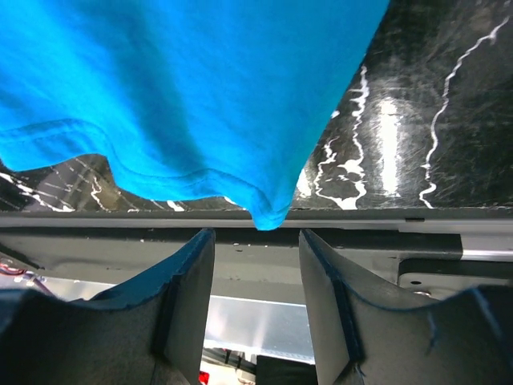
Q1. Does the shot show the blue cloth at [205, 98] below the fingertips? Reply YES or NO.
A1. NO.

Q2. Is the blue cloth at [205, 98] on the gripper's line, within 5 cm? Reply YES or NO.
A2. NO.

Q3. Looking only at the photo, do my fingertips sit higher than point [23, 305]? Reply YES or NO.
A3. YES.

